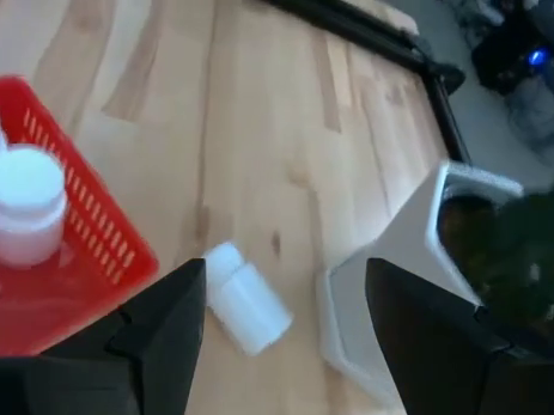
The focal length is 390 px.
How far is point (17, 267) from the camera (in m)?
0.233
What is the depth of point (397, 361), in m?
0.088
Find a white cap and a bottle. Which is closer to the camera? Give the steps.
White cap: pixel (245, 304), depth ~ 25.0 cm
Bottle: pixel (23, 203), depth ~ 18.4 cm
Depths: 18.4 < 25.0
Closer to the camera: bottle
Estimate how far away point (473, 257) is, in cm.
22.9
